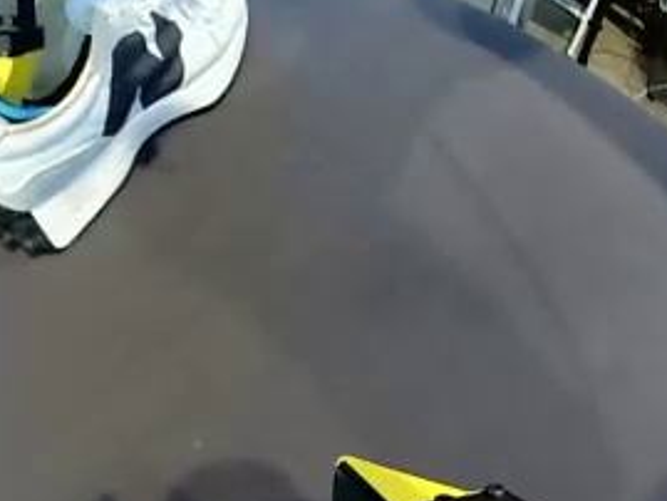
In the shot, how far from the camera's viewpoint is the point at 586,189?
1.236 ft

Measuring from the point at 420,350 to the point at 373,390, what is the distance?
3.7 centimetres

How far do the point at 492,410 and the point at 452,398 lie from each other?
26 mm

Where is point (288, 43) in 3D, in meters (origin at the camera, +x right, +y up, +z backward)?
(-0.029, 0.174, -0.422)

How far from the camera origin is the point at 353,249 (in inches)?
12.76

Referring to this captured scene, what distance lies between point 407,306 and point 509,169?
14.3cm

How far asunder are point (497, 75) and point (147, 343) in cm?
35.8

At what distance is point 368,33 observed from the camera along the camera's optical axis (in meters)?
0.439

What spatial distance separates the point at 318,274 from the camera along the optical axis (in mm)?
312

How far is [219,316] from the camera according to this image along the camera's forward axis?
29.1 centimetres

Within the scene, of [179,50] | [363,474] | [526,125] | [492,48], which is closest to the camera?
[363,474]

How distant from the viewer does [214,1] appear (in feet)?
1.159

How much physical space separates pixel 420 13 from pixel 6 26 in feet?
1.221

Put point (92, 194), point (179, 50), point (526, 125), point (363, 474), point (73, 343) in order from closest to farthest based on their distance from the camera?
point (363, 474) < point (73, 343) < point (92, 194) < point (179, 50) < point (526, 125)

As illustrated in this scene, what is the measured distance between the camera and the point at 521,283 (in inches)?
12.86

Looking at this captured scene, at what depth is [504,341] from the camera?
0.305m

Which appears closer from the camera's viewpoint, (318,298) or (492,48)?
(318,298)

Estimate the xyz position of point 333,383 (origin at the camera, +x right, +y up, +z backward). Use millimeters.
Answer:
(2, -71, -280)

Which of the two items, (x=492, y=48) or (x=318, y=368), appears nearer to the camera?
(x=318, y=368)

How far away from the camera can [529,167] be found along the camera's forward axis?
37.8cm

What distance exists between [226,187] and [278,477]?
0.608ft

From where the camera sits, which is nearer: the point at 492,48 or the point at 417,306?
the point at 417,306

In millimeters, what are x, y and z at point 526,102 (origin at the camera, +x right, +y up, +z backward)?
(173, 120, -416)
